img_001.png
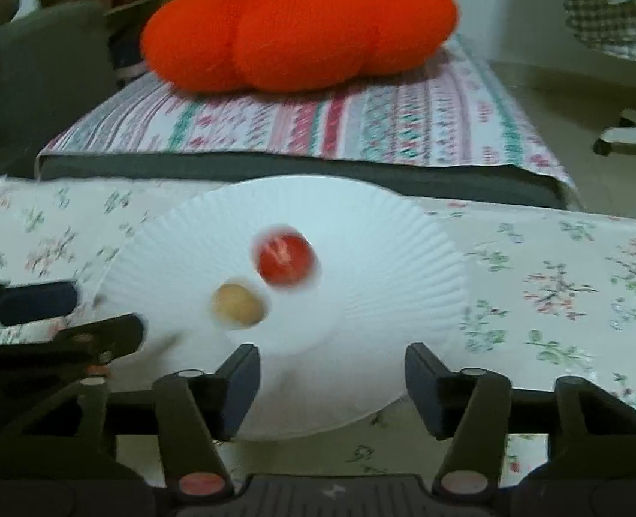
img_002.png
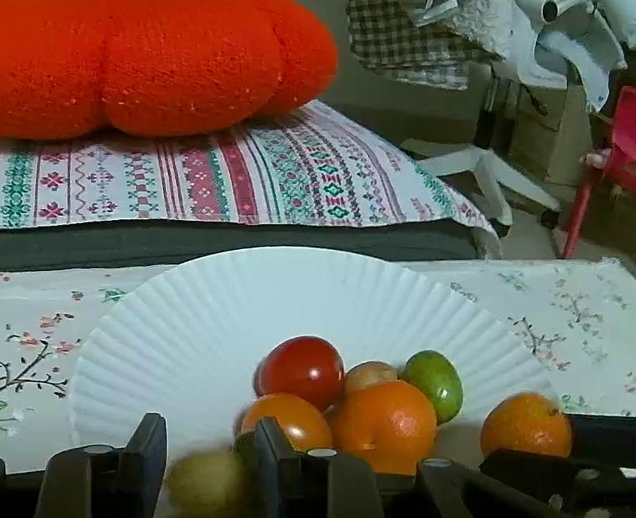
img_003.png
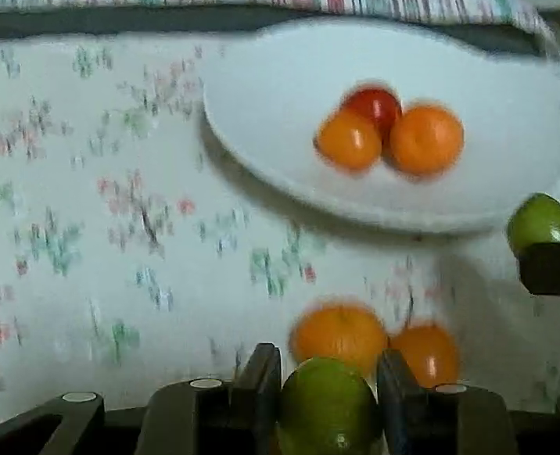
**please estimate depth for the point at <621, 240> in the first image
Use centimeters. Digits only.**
31.5

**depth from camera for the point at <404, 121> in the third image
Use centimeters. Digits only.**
31.1

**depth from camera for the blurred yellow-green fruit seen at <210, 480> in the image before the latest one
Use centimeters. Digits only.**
14.7

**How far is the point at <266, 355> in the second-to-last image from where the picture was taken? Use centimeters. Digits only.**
25.4

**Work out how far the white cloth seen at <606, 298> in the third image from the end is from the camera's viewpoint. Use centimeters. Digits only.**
26.7

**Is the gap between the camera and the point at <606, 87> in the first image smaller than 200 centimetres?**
yes

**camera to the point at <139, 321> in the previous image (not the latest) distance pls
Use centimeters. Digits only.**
22.3

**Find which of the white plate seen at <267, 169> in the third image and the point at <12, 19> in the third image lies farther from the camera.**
point at <12, 19> in the third image

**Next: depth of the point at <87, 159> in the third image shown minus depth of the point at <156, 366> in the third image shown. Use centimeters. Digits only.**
8.9

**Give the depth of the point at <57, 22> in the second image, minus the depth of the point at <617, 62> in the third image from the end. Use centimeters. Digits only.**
-108.1

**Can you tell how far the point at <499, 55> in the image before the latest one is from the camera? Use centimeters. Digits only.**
99.6

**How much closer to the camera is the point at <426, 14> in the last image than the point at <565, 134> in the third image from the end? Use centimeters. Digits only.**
76.3

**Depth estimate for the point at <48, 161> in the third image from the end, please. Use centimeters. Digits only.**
41.6

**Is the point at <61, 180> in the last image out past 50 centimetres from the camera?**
no

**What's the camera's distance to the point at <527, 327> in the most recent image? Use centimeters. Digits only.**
25.7

